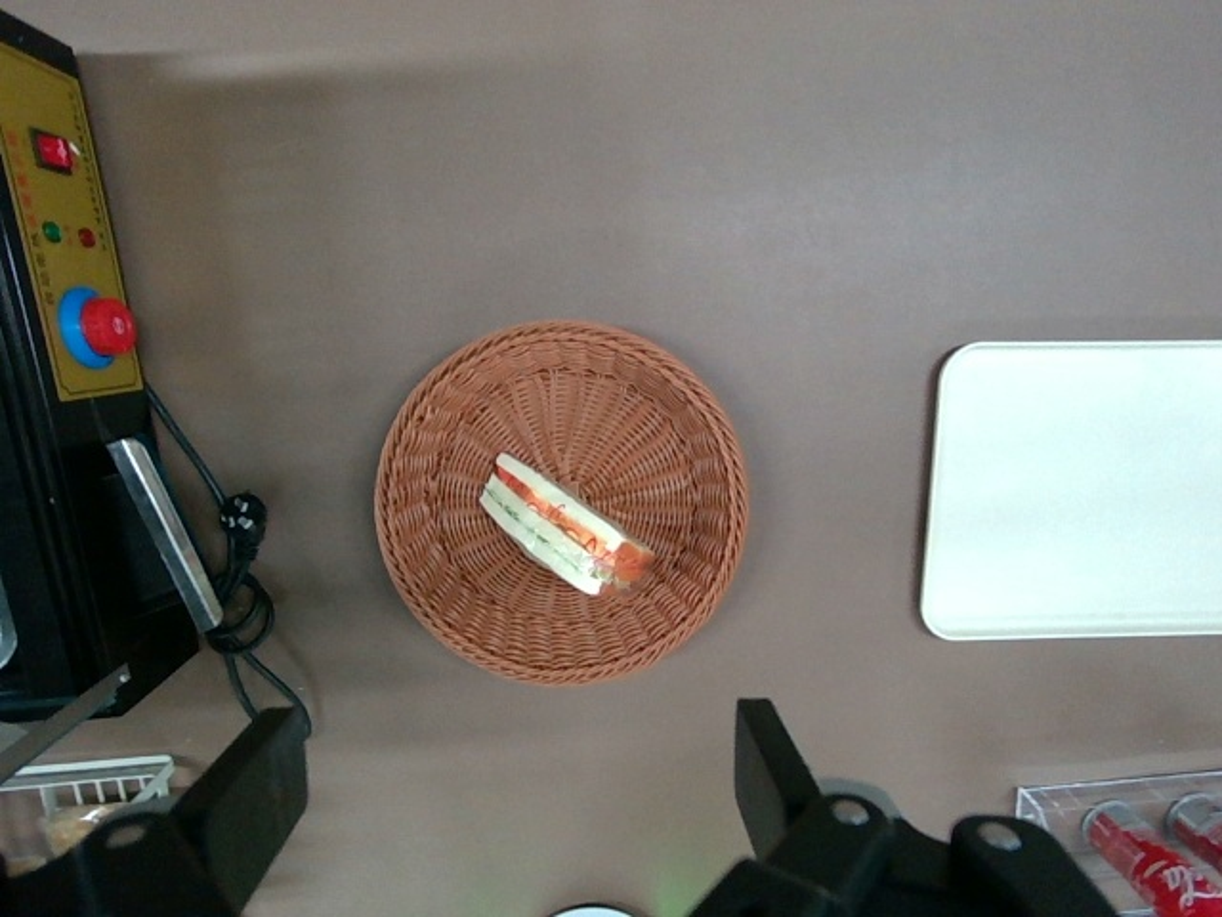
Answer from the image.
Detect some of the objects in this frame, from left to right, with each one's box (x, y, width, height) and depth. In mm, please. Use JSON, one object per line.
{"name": "white plastic basket", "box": [0, 755, 176, 118], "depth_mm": 671}
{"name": "brown wicker basket", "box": [376, 321, 372, 363], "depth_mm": 611}
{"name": "white rectangular tray", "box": [920, 342, 302, 298], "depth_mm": 650}
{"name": "clear plastic bin", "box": [1016, 772, 206, 145], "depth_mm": 710}
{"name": "red soda can", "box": [1083, 800, 139, 117], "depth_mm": 606}

